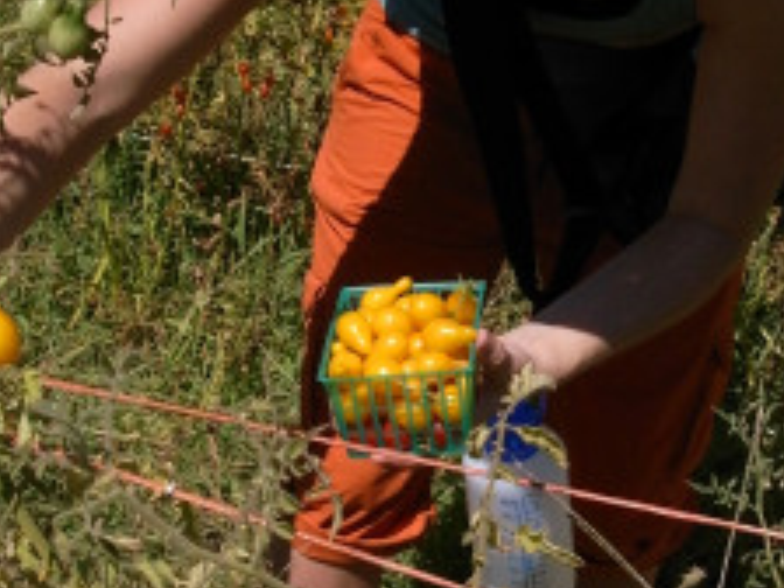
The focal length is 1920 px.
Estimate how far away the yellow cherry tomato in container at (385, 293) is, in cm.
154.8
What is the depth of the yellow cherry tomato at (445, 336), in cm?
147.5
